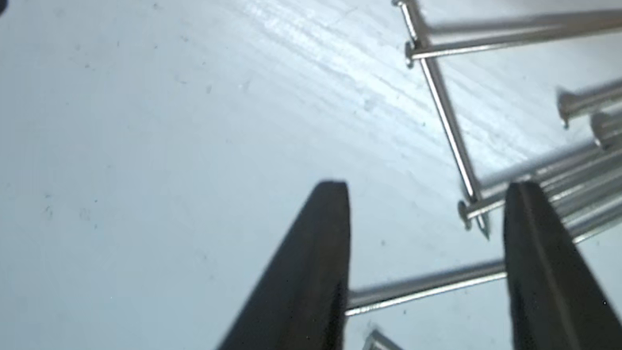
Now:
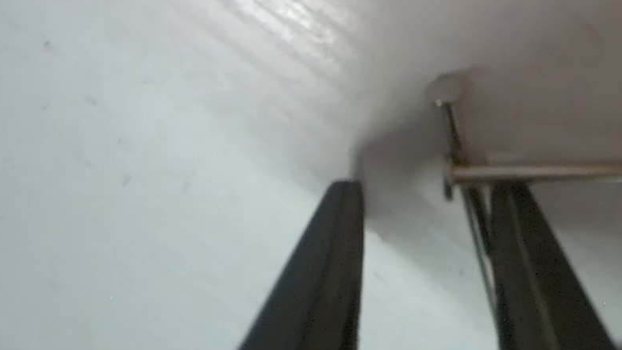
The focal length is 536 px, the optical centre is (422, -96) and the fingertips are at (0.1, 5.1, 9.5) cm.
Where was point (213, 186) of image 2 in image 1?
[265, 84]
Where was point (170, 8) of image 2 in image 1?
out of view
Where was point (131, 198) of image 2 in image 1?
[212, 102]
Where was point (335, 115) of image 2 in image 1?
[336, 28]
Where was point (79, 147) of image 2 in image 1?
[179, 70]
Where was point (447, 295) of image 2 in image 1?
[419, 132]
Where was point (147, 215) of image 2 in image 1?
[225, 110]
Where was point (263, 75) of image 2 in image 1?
[288, 9]
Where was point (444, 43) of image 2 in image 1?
out of view
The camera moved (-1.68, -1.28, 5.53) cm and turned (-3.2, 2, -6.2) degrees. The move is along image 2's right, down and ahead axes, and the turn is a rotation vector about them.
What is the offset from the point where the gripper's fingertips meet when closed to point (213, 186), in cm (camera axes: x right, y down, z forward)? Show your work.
In image 1: (265, 84)
Lens distortion: small
Without the rotation = (265, 84) rotated by (3.2, -2, 6.2) degrees = (230, 34)
Parallax in y = 34 - 186 = -152 px
Pixels from centre = 34 - (-96) = 130 px
Depth = (focal length * move down - pixels from centre * move ahead) / parallax = (536 * (-1.28) - 130 * 5.53) / (-152) = (-686.08 - 718.9) / (-152) = -1404.98 / (-152) = 9.2 cm
Right of the camera ~ -3.6 cm
Down from the camera ~ 4.5 cm
Offset = (right, down, depth) - fingertips = (-3.6, 4.5, 9.2) - (0.1, 5.1, 9.5) = (-3.7, -0.6, -0.3) cm
Between the fingers? maybe
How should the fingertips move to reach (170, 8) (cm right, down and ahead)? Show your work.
In image 1: out of view, so can't triangulate
Depth ~ 8.8 cm
Right of the camera = (x - centre x) * depth / focal length = (170 - 422) * 8.8 / 536 = -4.1 cm
Down from the camera = (y - centre y) * depth / focal length = (8 - (-96)) * 8.8 / 536 = 1.7 cm
Offset = (right, down, depth) - fingertips = (-4.1, 1.7, 8.8) - (0.1, 5.1, 9.5) = (-4.2, -3.4, -0.7) cm
Between the fingers? no
